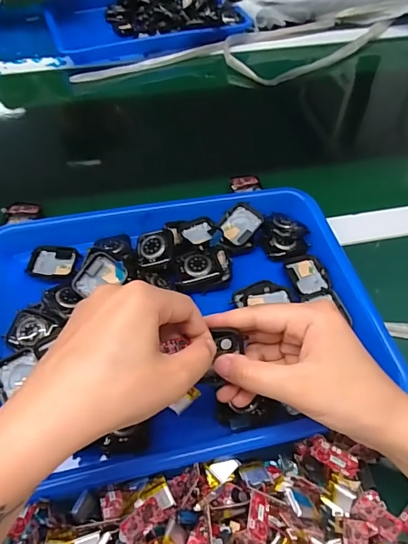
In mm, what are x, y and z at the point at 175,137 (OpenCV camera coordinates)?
(-128, -614, 1930)

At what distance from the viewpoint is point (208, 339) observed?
27.0cm

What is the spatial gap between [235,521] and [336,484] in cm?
7.6

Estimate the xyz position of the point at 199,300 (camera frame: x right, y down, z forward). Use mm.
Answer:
(-4, 26, 385)

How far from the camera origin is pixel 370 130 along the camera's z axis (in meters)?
1.711

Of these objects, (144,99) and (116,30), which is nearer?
(116,30)

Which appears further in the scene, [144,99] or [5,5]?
[144,99]

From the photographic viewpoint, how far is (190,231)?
0.417 meters

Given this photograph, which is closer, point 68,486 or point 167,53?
point 68,486

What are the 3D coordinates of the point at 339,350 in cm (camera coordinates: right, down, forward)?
(7.9, 4.6, 24.6)

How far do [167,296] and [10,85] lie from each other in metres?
0.849

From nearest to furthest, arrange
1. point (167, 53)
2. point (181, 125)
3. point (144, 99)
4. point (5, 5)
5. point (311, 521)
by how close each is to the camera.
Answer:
point (311, 521), point (167, 53), point (5, 5), point (144, 99), point (181, 125)

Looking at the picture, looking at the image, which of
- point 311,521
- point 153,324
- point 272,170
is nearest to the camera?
point 153,324

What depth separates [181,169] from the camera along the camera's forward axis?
2.023 metres

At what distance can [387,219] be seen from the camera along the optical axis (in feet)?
1.487

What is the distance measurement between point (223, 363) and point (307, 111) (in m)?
1.989

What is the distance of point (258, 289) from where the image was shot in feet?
1.223

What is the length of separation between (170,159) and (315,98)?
28.01 inches

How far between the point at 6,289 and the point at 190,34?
0.531 metres

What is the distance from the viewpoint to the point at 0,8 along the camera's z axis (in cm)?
80.4

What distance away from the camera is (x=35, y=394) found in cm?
19.5

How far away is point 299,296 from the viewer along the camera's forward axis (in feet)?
1.223

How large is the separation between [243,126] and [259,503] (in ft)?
6.647
